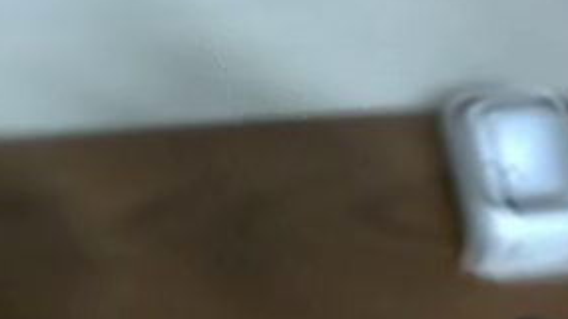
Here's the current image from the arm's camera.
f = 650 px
### What's the distance between point [475, 76] and point [439, 288]? Report lengths in metres. Format: JSON
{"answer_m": 0.186}

### Find the depth of point [114, 52]. Report lengths in metres. Format: JSON
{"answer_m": 0.525}

### Give me the depth of point [170, 272]. Report lengths in metres. Format: JSON
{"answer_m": 0.529}

